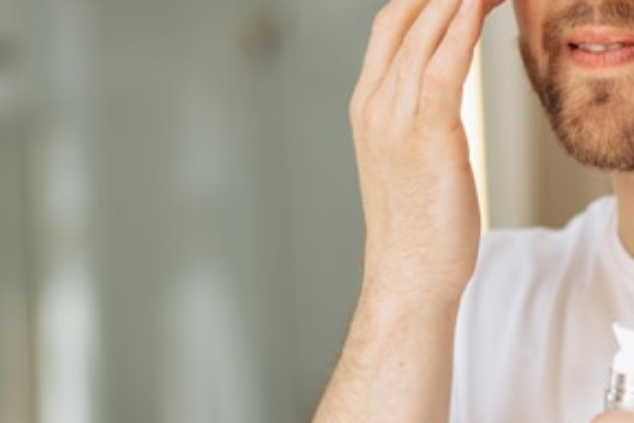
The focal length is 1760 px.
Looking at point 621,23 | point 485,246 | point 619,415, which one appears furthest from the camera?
point 485,246

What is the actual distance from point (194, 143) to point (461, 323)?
2.53m

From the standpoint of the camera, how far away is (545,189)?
3.71 ft

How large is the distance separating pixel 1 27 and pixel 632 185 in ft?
9.49

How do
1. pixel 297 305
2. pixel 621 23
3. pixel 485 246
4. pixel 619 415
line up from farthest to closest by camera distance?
pixel 297 305
pixel 485 246
pixel 621 23
pixel 619 415

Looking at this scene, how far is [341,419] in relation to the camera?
962 mm

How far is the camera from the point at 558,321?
1.03 metres

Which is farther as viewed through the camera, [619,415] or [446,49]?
[446,49]

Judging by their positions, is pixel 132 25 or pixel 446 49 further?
pixel 132 25

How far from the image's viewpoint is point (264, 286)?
138 inches

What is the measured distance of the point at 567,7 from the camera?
0.94 meters

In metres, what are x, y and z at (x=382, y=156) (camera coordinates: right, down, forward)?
(0.04, -0.03, 0.96)

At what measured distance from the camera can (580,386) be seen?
39.5 inches

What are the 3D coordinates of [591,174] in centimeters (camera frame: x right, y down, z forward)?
(17, -2, 111)

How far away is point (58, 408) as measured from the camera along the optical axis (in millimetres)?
3769

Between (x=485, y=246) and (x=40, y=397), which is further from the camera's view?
(x=40, y=397)

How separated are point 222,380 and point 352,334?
2.63 metres

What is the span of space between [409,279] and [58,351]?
2891 mm

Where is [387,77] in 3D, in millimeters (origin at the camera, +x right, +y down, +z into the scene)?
(38, -73, 953)

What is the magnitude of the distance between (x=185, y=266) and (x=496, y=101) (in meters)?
2.50

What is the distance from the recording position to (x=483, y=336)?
41.7 inches

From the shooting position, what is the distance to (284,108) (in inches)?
137

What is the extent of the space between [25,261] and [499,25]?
278 cm
